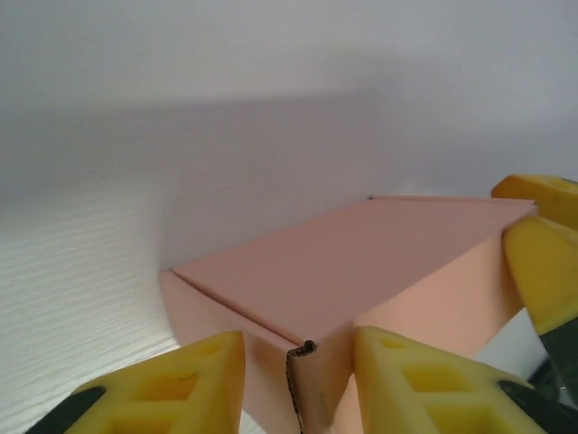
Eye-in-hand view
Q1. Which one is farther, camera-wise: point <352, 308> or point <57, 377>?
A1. point <57, 377>

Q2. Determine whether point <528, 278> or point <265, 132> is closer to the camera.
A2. point <528, 278>

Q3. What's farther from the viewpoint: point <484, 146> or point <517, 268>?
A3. point <484, 146>

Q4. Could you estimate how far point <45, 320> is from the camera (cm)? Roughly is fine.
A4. 13

